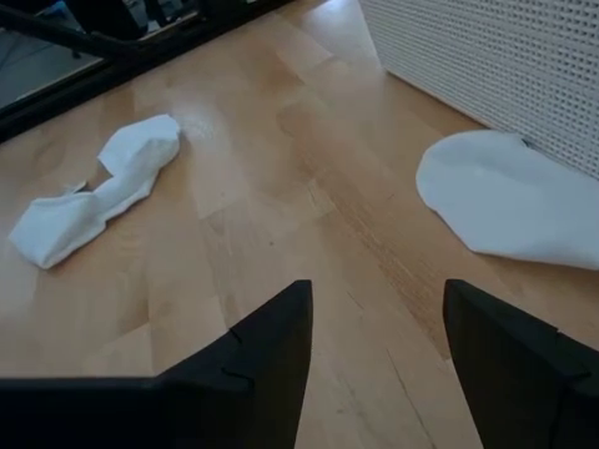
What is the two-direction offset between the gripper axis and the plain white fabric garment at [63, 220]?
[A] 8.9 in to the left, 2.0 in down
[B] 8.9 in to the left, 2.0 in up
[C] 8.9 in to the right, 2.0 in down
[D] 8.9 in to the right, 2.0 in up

A

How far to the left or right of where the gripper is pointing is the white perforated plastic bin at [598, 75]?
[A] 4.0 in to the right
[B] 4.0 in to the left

A

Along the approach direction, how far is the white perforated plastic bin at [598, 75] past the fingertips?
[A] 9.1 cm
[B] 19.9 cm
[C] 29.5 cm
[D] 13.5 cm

A

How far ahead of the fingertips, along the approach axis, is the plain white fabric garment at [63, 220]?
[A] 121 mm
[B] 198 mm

B

